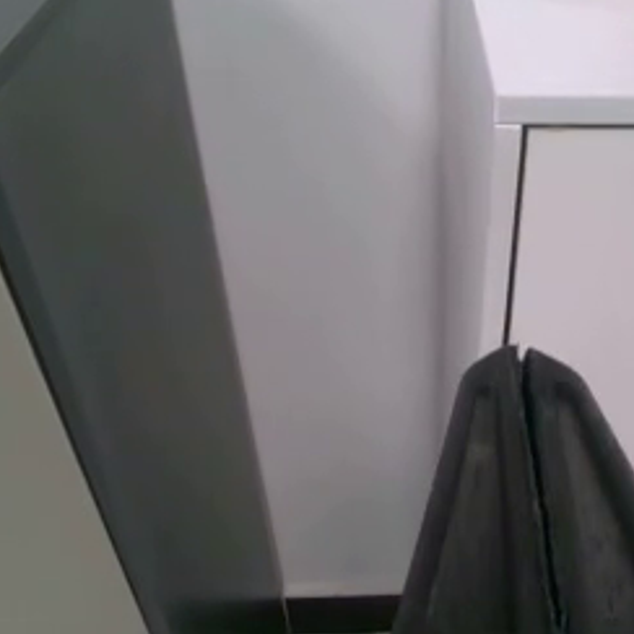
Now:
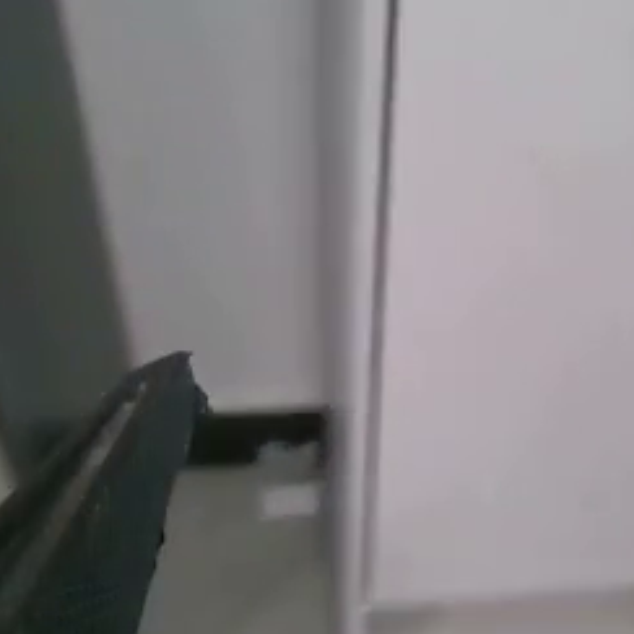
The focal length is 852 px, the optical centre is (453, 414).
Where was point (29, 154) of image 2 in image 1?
[154, 264]
